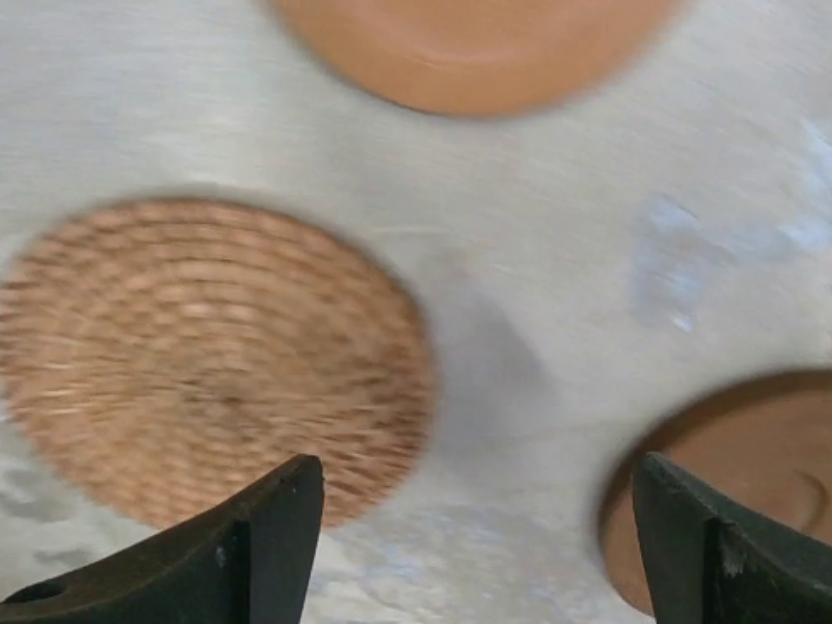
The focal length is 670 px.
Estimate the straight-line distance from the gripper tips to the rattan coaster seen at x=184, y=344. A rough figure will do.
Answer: 3 inches in a straight line.
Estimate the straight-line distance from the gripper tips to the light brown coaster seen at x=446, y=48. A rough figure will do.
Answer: 3 inches in a straight line.
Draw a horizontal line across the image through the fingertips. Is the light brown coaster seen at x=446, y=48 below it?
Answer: No.
